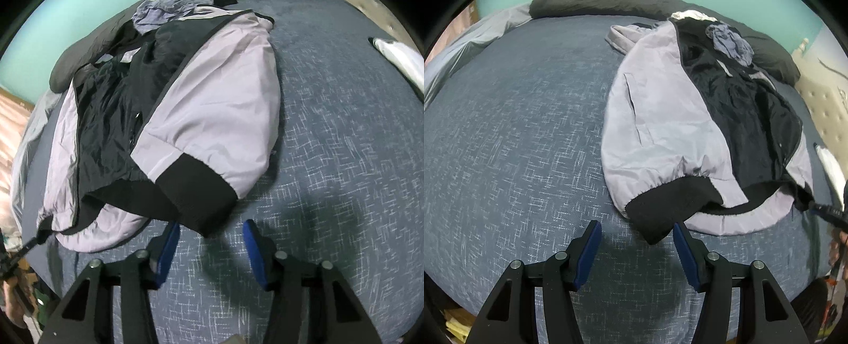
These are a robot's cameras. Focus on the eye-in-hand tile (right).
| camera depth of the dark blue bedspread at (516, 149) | 18.6 centimetres |
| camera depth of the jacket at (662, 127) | 21.4 centimetres |
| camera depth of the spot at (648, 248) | 17.4 centimetres |
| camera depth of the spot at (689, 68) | 30.8 centimetres |
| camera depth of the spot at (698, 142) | 21.4 centimetres |
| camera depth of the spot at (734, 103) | 32.4 centimetres |
